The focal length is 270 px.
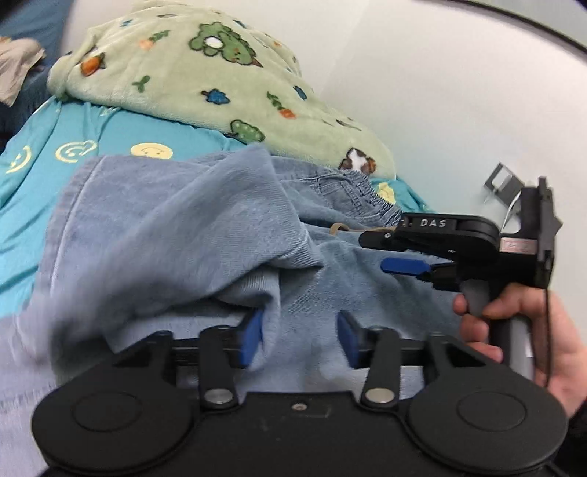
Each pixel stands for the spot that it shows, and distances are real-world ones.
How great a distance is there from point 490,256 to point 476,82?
2.456ft

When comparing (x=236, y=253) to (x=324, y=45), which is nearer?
(x=236, y=253)

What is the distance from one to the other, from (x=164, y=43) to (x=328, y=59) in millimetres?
888

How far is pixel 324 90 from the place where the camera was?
115.0 centimetres

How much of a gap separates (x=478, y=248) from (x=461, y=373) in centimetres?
13.2

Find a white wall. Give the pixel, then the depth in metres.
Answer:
[440,92], 0.670 metres

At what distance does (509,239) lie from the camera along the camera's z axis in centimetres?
15.5

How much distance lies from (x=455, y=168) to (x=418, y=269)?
583 millimetres

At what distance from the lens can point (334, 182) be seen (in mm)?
429

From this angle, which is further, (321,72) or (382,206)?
(321,72)

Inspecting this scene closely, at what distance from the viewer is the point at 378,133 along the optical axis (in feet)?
2.981

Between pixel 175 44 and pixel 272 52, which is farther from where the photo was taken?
pixel 272 52

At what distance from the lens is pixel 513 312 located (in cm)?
14.8

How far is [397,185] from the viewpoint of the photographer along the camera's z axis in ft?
2.027

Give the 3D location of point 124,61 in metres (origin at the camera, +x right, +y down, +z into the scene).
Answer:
(-0.345, -0.375, 0.354)

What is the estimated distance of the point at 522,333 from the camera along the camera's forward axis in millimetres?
140

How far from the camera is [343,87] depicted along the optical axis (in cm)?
104.3

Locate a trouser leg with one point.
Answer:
[176, 235]

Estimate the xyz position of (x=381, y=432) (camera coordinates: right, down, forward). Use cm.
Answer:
(1.7, 3.8, 4.7)
